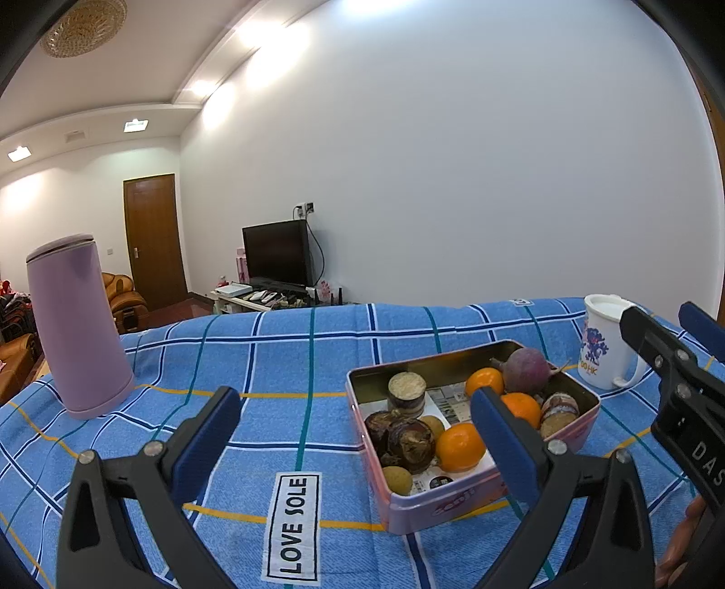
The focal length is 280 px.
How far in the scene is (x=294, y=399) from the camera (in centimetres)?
29.0

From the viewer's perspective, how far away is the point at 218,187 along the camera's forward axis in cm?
259.3

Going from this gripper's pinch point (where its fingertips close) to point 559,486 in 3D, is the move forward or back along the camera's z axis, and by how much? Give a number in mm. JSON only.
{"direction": "back", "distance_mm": 86}

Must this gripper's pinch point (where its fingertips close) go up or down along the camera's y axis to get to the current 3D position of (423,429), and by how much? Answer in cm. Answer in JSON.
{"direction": "down", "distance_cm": 5.5}

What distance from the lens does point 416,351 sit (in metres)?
0.331

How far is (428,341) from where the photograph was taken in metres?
0.334

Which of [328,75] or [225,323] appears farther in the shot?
[328,75]

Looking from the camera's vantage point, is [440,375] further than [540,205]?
No

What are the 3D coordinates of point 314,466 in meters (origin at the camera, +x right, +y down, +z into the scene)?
(-0.033, 0.127, 0.197)

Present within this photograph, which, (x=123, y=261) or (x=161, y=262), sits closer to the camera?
(x=123, y=261)

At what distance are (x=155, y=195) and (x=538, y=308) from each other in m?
4.747

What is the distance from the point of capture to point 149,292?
341.2 cm

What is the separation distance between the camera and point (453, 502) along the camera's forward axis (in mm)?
131

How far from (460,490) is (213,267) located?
352.5cm

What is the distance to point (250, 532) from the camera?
5.18 inches

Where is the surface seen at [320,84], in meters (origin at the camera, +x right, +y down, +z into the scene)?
(-0.235, -1.530, 1.414)

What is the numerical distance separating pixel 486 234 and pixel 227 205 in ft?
8.182

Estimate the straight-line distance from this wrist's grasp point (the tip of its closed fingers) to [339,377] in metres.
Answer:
0.189

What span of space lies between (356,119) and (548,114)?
106.4 centimetres

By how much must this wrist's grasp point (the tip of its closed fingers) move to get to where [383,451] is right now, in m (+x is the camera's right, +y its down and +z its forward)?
(0.023, 0.076, 0.065)

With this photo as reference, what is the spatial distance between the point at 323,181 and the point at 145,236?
3381mm

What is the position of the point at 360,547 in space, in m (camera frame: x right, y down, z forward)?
(0.004, 0.149, 0.127)

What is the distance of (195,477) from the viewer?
0.064 meters

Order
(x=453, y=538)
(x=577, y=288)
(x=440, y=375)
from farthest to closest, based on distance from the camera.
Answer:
(x=577, y=288), (x=440, y=375), (x=453, y=538)

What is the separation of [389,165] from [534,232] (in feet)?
2.662

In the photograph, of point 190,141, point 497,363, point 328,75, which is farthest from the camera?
point 190,141

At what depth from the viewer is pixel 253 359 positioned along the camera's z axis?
0.332 meters
